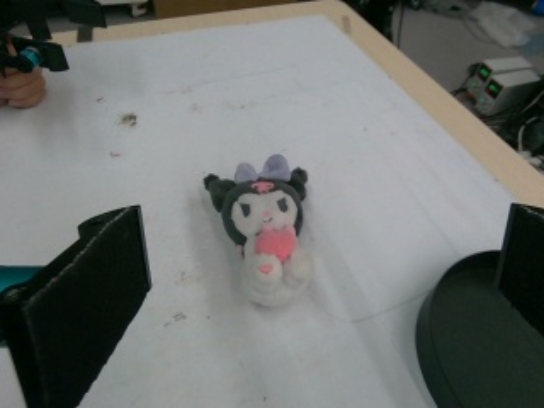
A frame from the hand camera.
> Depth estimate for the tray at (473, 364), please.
About 261 millimeters from the camera.
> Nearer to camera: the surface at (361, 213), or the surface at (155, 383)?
The surface at (155, 383) sits closer.
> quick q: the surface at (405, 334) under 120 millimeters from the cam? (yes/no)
No
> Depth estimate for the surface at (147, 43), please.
Its depth is about 512 millimeters.
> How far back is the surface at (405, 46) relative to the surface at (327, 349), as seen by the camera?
The surface at (405, 46) is farther by 1663 millimeters.
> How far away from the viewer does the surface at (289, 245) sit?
Looks like 255 millimeters.
